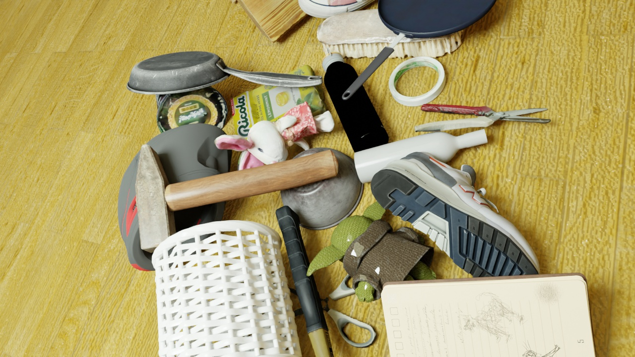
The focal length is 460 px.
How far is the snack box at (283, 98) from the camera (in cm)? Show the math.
Edges: (232, 115), (318, 88)
Physical span across the line of sight ≈ 17.1 cm
Apparent span = √((318 − 232)² + (115 − 88)²) = 90 px
Distance = focal length × physical span ÷ apparent span = 460 × 17.1 ÷ 90 = 87.4 cm
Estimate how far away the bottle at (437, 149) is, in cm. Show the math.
Edges: (356, 168), (486, 134)
Physical span across the line of sight ≈ 20.6 cm
Apparent span = √((486 − 356)² + (168 − 134)²) = 134 px
Distance = focal length × physical span ÷ apparent span = 460 × 20.6 ÷ 134 = 70.7 cm
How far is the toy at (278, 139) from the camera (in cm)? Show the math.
Edges: (229, 149), (328, 111)
Physical span across the line of sight ≈ 18.1 cm
Apparent span = √((328 − 229)² + (149 − 111)²) = 106 px
Distance = focal length × physical span ÷ apparent span = 460 × 18.1 ÷ 106 = 78.5 cm
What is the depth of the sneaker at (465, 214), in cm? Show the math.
Edges: (394, 161), (537, 273)
Physical span across the line of sight ≈ 24.6 cm
Apparent span = √((537 − 394)² + (273 − 161)²) = 182 px
Distance = focal length × physical span ÷ apparent span = 460 × 24.6 ÷ 182 = 62.2 cm
